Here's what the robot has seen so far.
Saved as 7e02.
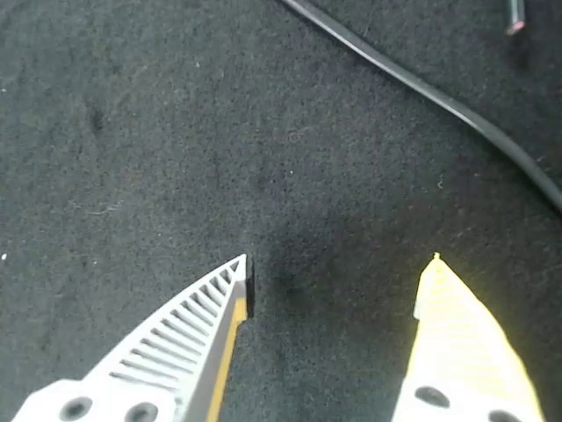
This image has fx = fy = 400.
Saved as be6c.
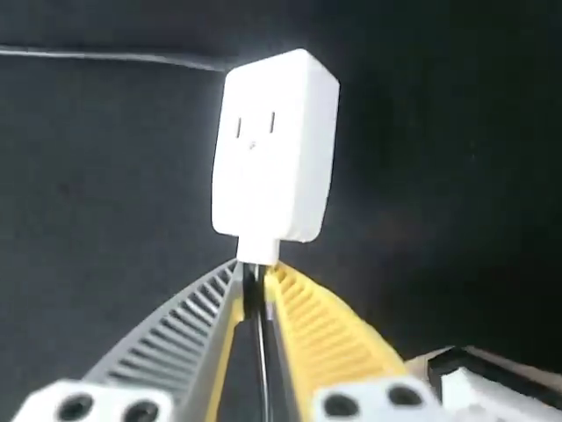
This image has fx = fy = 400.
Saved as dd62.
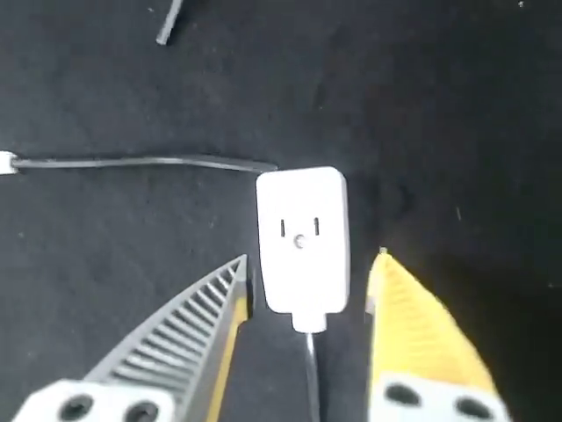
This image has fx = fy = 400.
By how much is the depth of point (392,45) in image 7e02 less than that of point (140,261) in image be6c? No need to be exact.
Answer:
4 cm
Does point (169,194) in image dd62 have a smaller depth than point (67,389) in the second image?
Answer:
Nope
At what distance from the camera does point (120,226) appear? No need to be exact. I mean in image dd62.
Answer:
Approximately 17 cm
